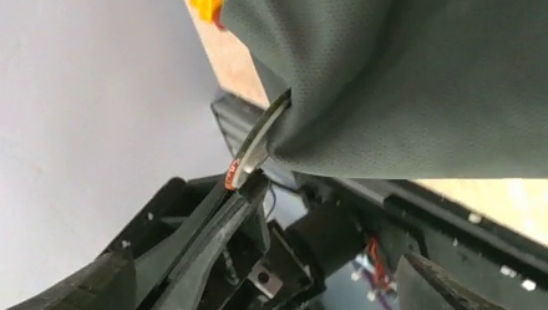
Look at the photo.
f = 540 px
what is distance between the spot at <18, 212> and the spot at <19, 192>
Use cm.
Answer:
Roughly 2.7 centimetres in a straight line.
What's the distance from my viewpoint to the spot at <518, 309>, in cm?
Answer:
About 37.3 centimetres.
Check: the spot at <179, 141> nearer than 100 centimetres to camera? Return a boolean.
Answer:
True
